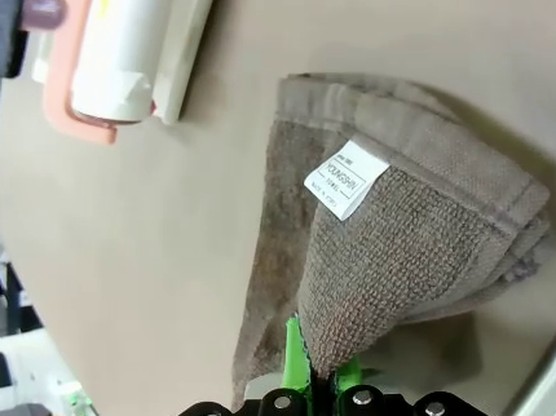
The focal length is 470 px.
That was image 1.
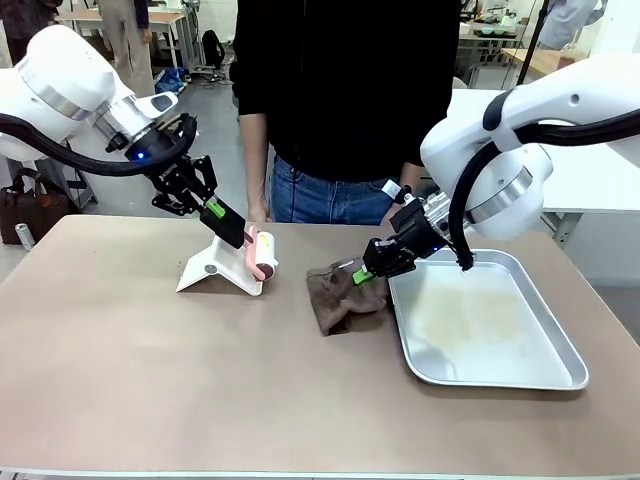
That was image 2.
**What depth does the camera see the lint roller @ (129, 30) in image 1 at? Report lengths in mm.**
228 millimeters.

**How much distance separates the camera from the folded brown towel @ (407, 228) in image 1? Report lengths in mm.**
130 millimeters.

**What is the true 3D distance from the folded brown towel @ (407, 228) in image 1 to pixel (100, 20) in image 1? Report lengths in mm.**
193 millimeters.

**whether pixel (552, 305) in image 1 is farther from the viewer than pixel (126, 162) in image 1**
No.

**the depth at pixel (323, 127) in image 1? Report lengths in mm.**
191 millimeters.

